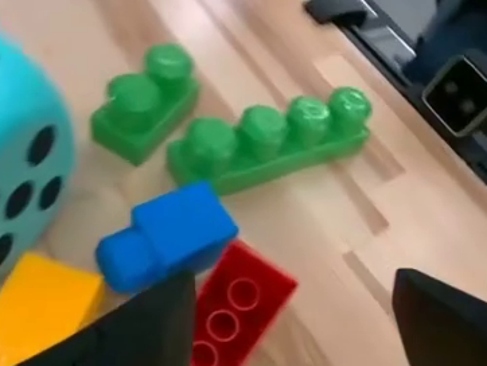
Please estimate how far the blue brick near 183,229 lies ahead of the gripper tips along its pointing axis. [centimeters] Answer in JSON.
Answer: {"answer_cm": 8.0}
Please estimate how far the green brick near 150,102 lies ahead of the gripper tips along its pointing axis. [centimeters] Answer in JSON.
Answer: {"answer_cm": 12.6}
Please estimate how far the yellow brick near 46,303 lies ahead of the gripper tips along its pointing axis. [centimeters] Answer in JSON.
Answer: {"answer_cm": 4.1}
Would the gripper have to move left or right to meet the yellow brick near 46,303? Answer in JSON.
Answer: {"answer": "left"}
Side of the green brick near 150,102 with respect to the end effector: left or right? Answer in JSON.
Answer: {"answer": "left"}
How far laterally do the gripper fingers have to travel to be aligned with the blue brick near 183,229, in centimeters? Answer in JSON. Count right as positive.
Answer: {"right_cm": -4.5}
